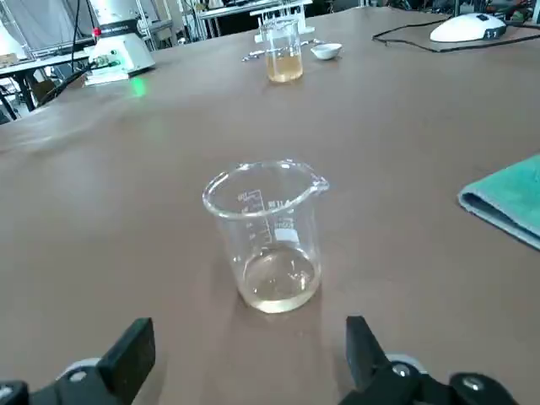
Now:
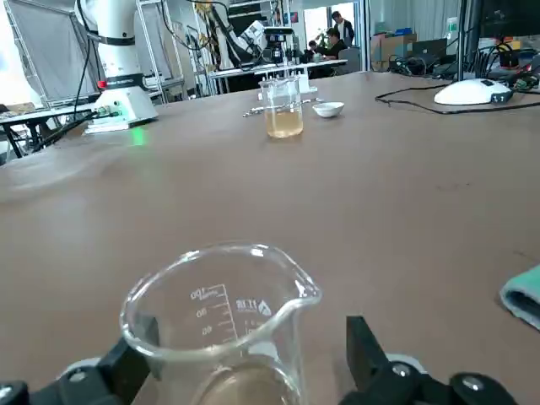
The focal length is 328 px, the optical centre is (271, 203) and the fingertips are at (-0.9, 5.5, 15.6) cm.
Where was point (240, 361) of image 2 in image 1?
[272, 245]
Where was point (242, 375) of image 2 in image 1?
[274, 255]
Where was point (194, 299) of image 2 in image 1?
[240, 201]
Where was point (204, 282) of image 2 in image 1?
[248, 187]
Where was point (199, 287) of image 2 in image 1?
[243, 191]
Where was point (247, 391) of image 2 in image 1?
[278, 264]
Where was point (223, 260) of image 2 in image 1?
[262, 171]
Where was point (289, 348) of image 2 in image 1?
[308, 224]
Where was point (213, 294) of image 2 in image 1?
[252, 197]
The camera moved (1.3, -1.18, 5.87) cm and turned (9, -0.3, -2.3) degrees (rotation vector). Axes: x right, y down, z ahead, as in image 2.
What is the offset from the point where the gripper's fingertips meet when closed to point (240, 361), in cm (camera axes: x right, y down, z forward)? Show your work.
Same point in image 1: (272, 245)
Lens distortion: small
With the camera's turn undone = (272, 245) rotated by (-9, 0.3, 2.3) degrees = (271, 299)
Parallax in y = 299 − 361 = -62 px
Pixels from centre = 299 − 203 = 96 px
Depth = (focal length × move down − pixels from centre × move ahead) ÷ parallax = (328 × (-1.18) − 96 × 5.87) ÷ (-62) = (-387.04 − 563.52) ÷ (-62) = -950.56 ÷ (-62) = 15.3 cm
Right of the camera = (x − centre x) × depth ÷ focal length = (240 − 271) × 15.3 ÷ 328 = -1.4 cm
Down from the camera = (y − centre y) × depth ÷ focal length = (361 − 203) × 15.3 ÷ 328 = 7.4 cm
From the fingertips = (right, down, depth) − fingertips = (-1.4, 7.4, 15.3) − (-0.9, 5.5, 15.6) = (-0.5, 1.9, -0.3) cm
Between the fingers? no
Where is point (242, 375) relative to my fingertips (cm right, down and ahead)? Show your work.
Same point in image 1: (274, 255)
Lens distortion: small
With the camera's turn undone = (274, 255) rotated by (-9, 0.3, 2.3) degrees = (273, 310)
Parallax in y = 310 − 375 = -65 px
Pixels from centre = 310 − 203 = 107 px
Depth = (focal length × move down − pixels from centre × move ahead) ÷ parallax = (328 × (-1.18) − 107 × 5.87) ÷ (-65) = (-387.04 − 628.09) ÷ (-65) = -1015.13 ÷ (-65) = 15.6 cm
Right of the camera = (x − centre x) × depth ÷ focal length = (242 − 271) × 15.6 ÷ 328 = -1.4 cm
Down from the camera = (y − centre y) × depth ÷ focal length = (375 − 203) × 15.6 ÷ 328 = 8.2 cm
From the fingertips = (right, down, depth) − fingertips = (-1.4, 8.2, 15.6) − (-0.9, 5.5, 15.6) = (-0.5, 2.7, 0.0) cm
Between the fingers? no
